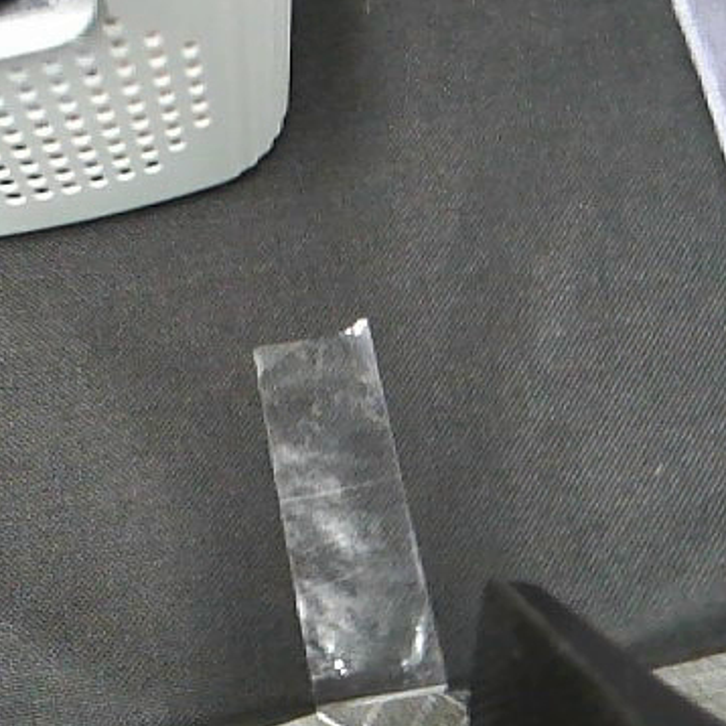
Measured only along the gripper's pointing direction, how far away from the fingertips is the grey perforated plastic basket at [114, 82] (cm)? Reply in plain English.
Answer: The grey perforated plastic basket: 22.2 centimetres.
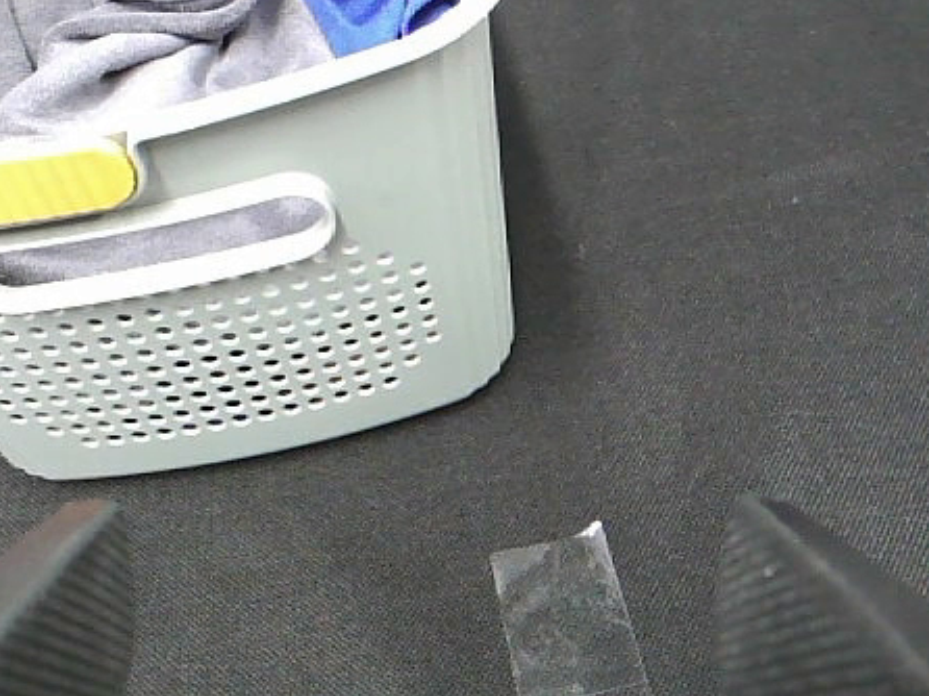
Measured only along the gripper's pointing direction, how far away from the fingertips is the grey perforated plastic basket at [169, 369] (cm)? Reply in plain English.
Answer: The grey perforated plastic basket: 24.6 centimetres.
